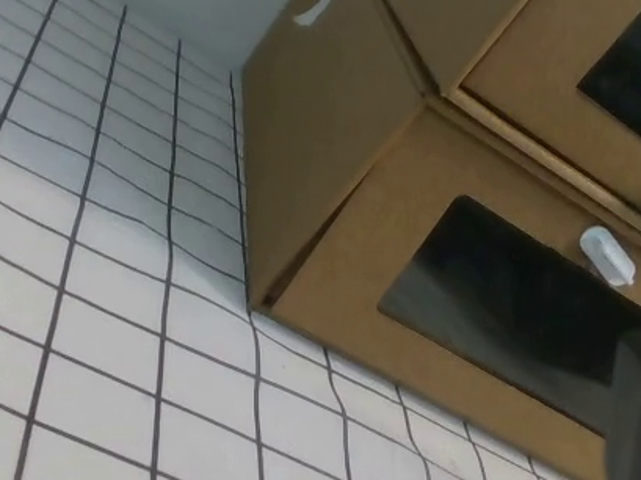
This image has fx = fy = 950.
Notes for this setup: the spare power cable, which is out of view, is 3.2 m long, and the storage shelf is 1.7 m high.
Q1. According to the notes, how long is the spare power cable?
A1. 3.2 m

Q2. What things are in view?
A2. Brown cardboard boxes, dark rectangular panels, a small white piece, a white surface with black grid lines

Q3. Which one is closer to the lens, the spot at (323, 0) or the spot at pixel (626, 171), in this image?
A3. the spot at pixel (626, 171)

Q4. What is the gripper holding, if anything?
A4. Nothing that can be seen

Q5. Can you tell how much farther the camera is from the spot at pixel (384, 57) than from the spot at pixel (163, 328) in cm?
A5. 6 cm

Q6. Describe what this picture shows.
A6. Brown cardboard box-like structures with dark rectangular panels, one with a small white piece beside it, stand on a wrinkled white surface with a black grid pattern.

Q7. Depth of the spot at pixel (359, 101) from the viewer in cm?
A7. 40 cm

